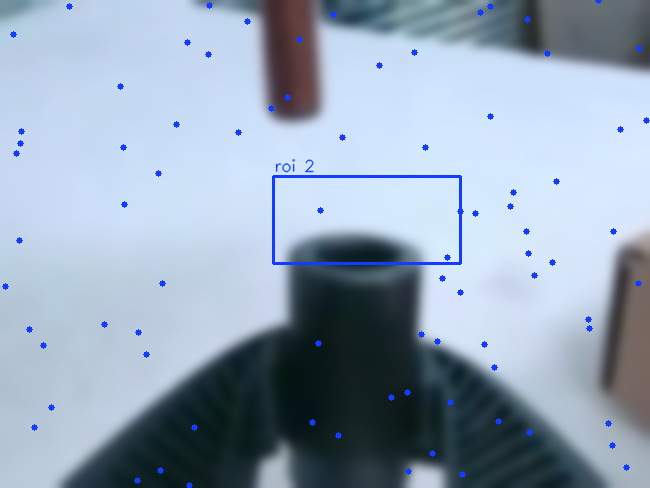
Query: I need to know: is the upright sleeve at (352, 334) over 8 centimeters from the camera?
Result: yes
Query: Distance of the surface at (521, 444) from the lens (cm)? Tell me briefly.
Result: Roughly 10.1 centimeters.
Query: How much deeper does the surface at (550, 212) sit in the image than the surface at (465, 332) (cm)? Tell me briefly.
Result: About 5.8 centimeters.
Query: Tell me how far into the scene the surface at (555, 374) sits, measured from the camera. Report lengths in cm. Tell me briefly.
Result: Estimated at 21.6 centimeters.
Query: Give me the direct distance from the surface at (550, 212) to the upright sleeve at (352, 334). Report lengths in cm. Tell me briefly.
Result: Around 19.4 centimeters, point to point.
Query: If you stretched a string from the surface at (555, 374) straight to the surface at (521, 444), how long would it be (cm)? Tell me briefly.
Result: That's roughly 12.2 centimeters.
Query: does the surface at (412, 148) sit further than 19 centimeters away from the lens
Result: yes
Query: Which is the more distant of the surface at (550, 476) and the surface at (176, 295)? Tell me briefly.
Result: The surface at (176, 295) is further.
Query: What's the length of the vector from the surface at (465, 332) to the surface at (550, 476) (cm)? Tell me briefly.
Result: Straight line: 14.0 centimeters.
